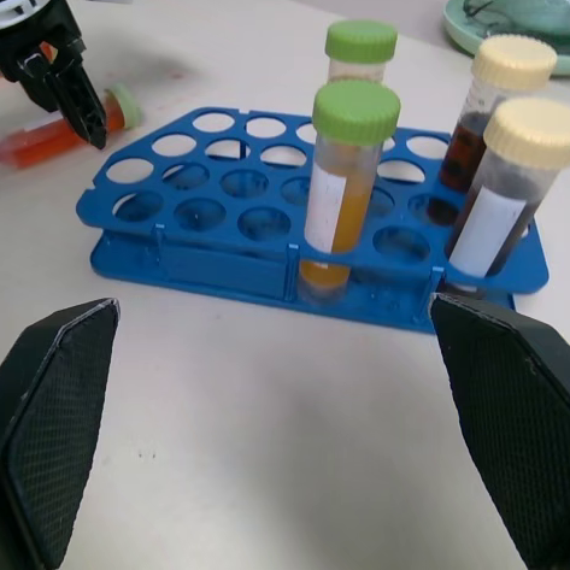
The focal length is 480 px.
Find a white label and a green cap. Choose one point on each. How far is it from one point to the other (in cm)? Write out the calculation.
White label: at (494, 215), depth ≈ 19.5 cm
Green cap: at (354, 111), depth ≈ 18.0 cm
Difference in the image plane ≈ 7.2 cm
Depth difference = 19.5 − 18.0 = 1.5 cm
Total distance = √(difference in the image plane² + depth difference²) = √(7.2² + 1.5²) = 7.4 cm
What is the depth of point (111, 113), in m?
0.379
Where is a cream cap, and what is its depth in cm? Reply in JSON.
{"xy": [534, 133], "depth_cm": 17.1}
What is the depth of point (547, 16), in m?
0.446
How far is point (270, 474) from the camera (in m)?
0.203
